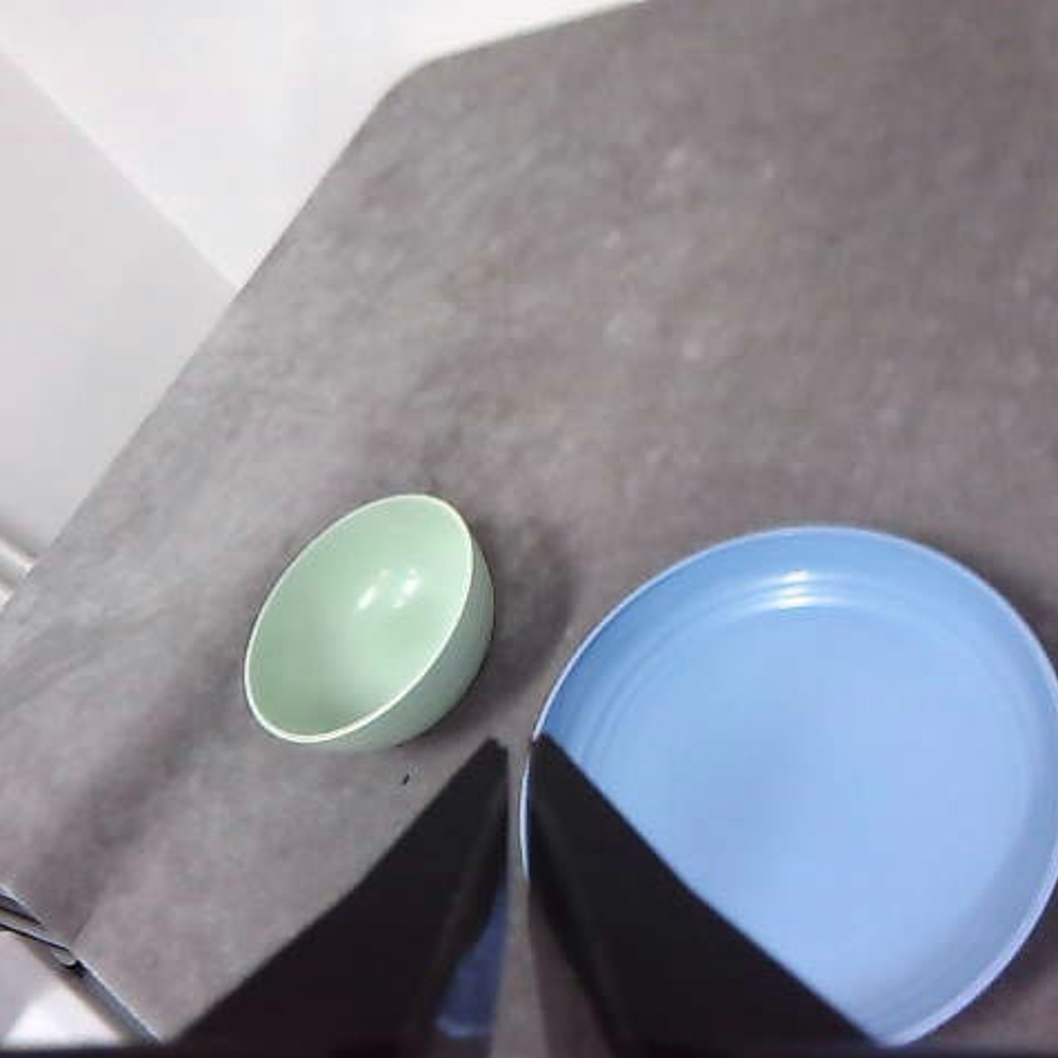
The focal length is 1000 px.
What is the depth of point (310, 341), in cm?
78.5
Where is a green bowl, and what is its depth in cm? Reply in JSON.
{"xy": [370, 639], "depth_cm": 54.1}
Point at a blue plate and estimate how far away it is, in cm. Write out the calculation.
Pixel: (819, 712)
Opposite edges: (671, 568), (1030, 926)
Apparent size = sqrt((1030 - 671)^2 + (926 - 568)^2) = 507 px
Physical size: about 18.5 cm
Distance from the camera = focal length * physical size / apparent size = 1000 * 18.5 / 507 = 36.5 cm
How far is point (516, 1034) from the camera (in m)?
0.376
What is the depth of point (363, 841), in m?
0.467
